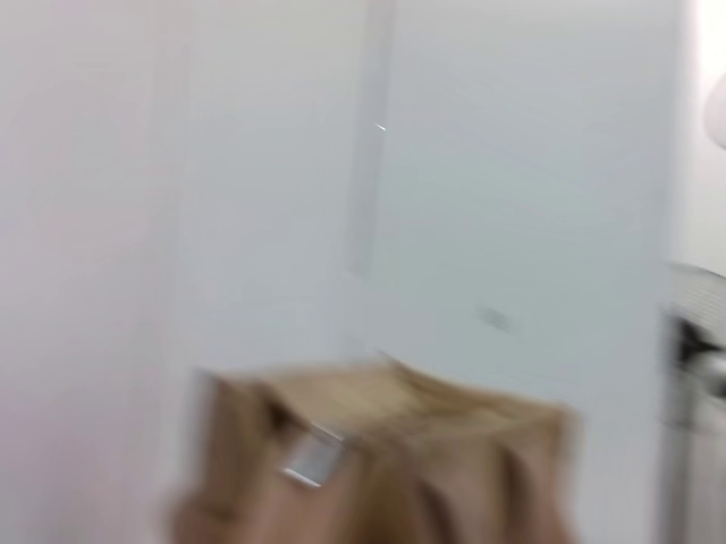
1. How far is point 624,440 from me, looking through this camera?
33.0 inches
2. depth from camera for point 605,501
33.1 inches
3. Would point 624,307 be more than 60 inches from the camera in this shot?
nope
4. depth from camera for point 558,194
34.2 inches
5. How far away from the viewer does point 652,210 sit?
32.8 inches
